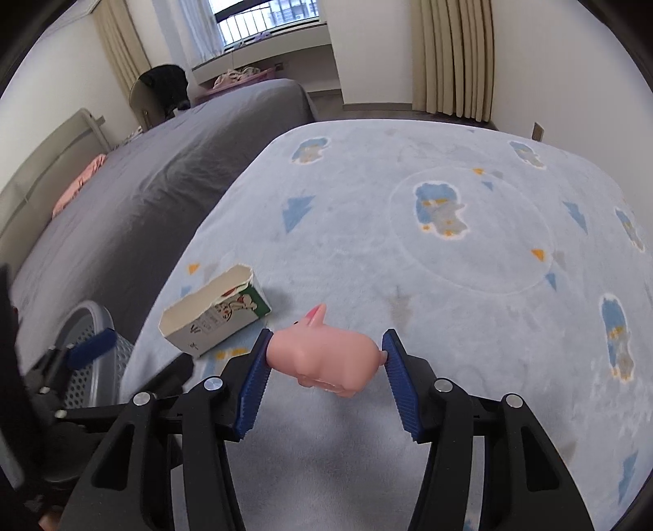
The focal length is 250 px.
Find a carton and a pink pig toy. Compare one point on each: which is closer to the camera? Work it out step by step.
Carton: pixel (216, 319), depth ≈ 16.6 cm
Pink pig toy: pixel (327, 360), depth ≈ 9.9 cm
Compare the depths: 9.9 < 16.6
Closer to the camera: pink pig toy
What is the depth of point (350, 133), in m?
0.35
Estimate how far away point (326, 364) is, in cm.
9.9
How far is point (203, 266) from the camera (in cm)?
23.5
